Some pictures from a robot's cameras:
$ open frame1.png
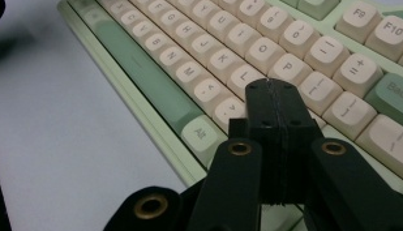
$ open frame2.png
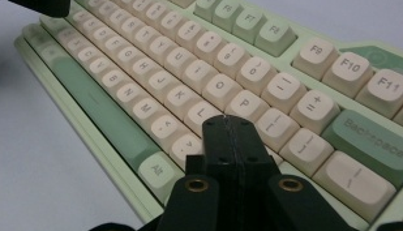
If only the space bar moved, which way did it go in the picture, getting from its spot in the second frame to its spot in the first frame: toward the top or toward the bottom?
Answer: Toward the top
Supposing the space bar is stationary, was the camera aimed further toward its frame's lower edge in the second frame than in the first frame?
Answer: No
